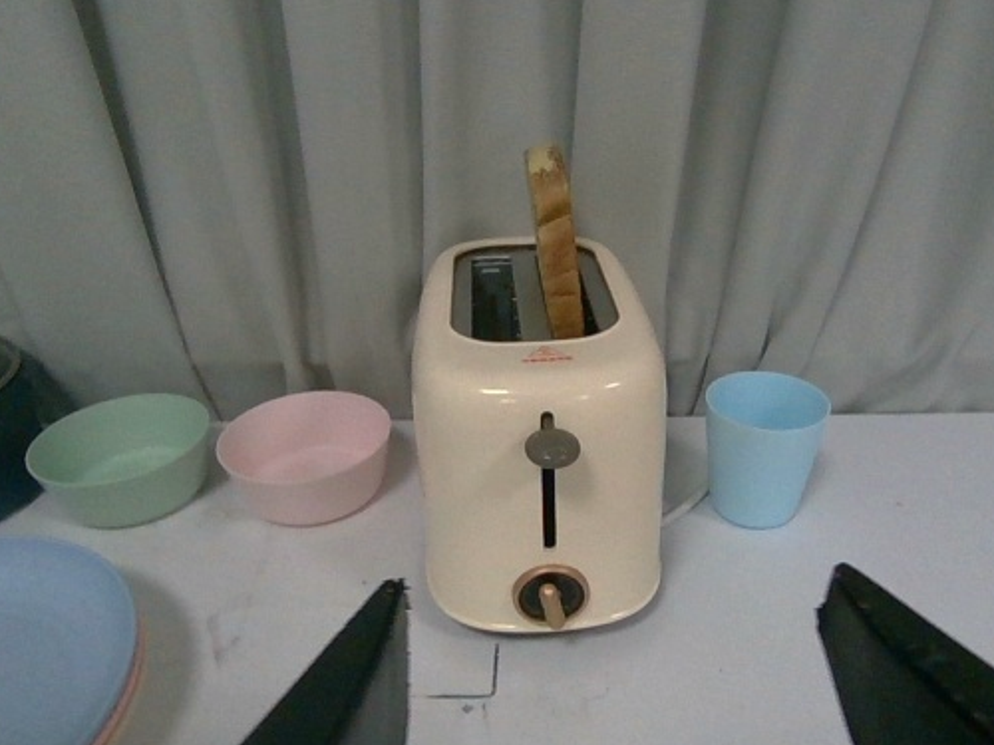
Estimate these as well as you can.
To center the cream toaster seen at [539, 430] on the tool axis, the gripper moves 2mm to the right and 114mm down.
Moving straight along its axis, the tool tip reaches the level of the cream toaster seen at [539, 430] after 225mm.
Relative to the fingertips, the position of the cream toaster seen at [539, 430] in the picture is higher.
